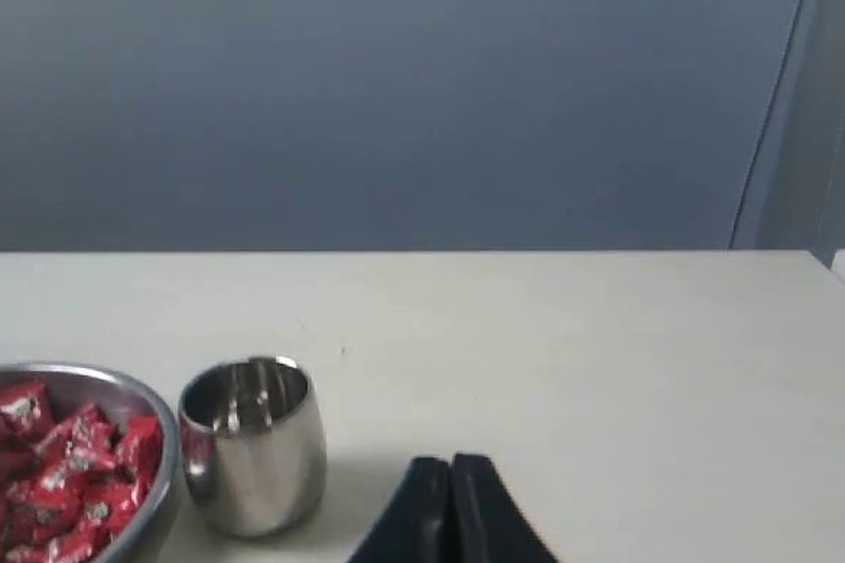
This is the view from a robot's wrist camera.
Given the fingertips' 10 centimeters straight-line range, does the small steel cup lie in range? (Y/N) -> N
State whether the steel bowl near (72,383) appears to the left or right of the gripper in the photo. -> left
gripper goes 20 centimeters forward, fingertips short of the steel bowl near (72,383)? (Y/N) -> Y
